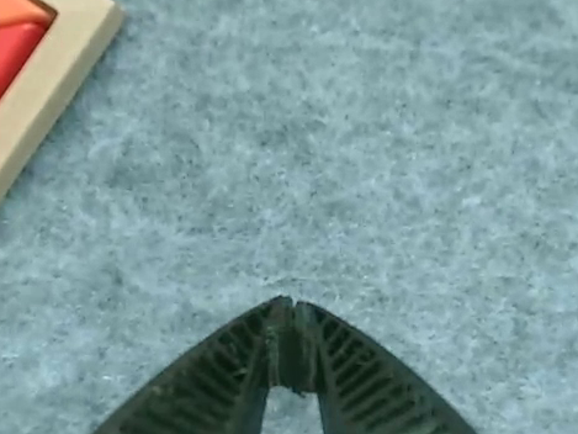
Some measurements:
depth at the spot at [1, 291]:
14.7 cm
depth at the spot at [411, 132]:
14.0 cm
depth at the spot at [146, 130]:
14.5 cm
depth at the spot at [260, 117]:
14.3 cm
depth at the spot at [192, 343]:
14.5 cm
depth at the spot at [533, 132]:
13.8 cm
